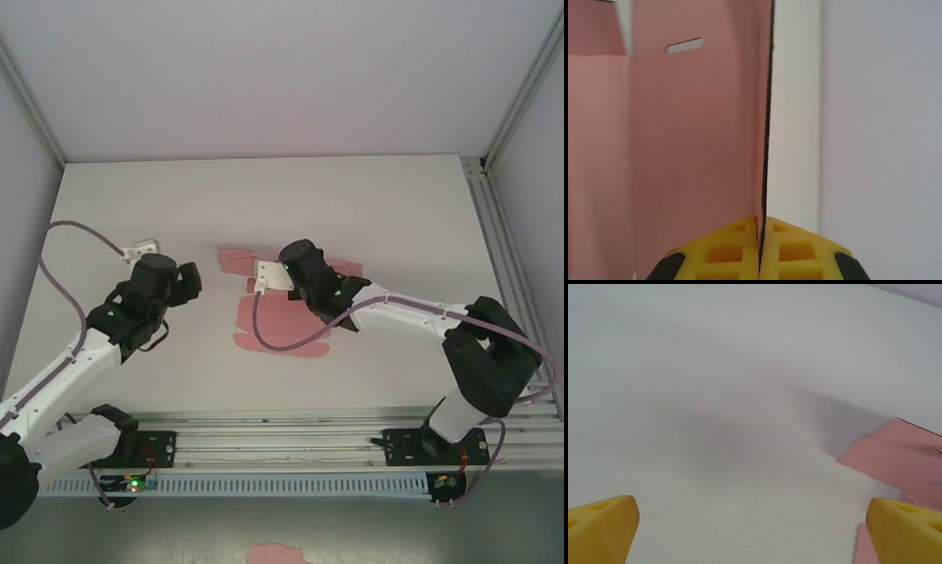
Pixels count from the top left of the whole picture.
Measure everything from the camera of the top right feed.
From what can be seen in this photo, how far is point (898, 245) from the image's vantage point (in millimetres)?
462

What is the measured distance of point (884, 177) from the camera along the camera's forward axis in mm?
455

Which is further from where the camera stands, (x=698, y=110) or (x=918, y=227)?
(x=918, y=227)

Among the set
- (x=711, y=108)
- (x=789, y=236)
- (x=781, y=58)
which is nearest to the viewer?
(x=789, y=236)

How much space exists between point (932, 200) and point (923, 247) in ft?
0.332

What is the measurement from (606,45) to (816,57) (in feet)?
1.225

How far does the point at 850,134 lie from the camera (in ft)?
1.577

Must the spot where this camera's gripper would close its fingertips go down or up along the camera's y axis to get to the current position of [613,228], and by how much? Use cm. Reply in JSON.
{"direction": "down", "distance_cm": 3.1}

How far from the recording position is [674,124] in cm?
16.6

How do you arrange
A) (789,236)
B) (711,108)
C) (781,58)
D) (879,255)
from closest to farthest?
(789,236)
(711,108)
(781,58)
(879,255)

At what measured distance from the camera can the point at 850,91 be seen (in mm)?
463

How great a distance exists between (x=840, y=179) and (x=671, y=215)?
1.405 feet

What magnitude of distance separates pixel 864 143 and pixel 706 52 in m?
0.406

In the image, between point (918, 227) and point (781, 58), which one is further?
point (918, 227)

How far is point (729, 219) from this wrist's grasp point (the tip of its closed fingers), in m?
0.067

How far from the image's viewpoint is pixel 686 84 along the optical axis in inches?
6.39

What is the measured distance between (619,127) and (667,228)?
8.4cm

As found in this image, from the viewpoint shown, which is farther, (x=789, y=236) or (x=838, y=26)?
(x=838, y=26)

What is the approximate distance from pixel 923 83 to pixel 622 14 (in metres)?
0.443

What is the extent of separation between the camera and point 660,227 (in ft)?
0.562

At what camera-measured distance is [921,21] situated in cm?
37.1

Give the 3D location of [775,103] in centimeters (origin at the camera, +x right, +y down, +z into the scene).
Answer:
(2.9, -5.4, 34.0)

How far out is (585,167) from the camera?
0.498ft

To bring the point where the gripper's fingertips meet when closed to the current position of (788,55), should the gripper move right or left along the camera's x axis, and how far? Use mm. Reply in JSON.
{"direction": "right", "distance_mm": 50}

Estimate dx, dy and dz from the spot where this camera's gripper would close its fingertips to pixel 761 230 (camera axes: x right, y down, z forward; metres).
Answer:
(0.001, -0.005, -0.017)

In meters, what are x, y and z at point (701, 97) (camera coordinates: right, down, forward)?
(-0.039, -0.030, 0.160)

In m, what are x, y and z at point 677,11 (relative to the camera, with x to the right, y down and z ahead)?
(-0.057, -0.093, 0.164)
